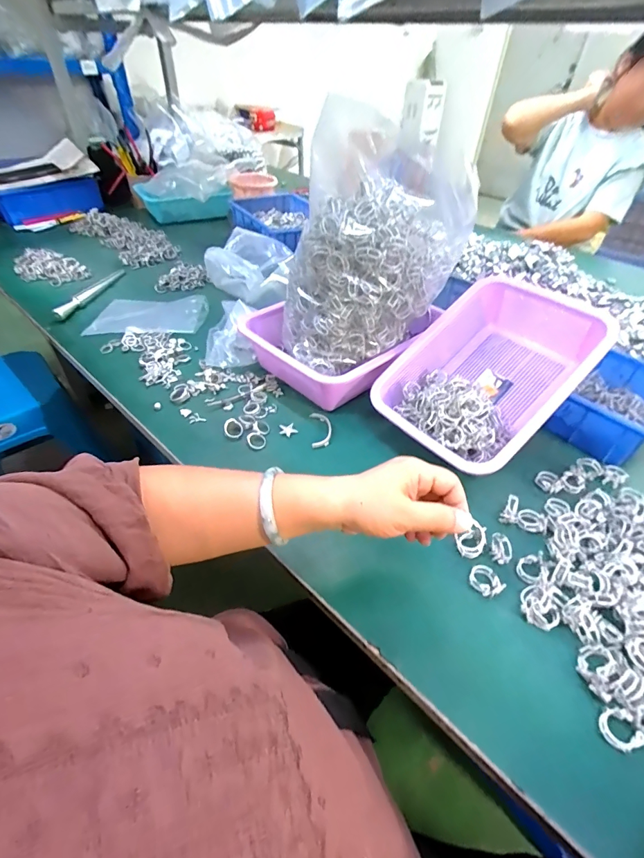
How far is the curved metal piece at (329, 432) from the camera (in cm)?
54.6
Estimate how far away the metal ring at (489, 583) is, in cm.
38.9
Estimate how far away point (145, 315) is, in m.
0.746
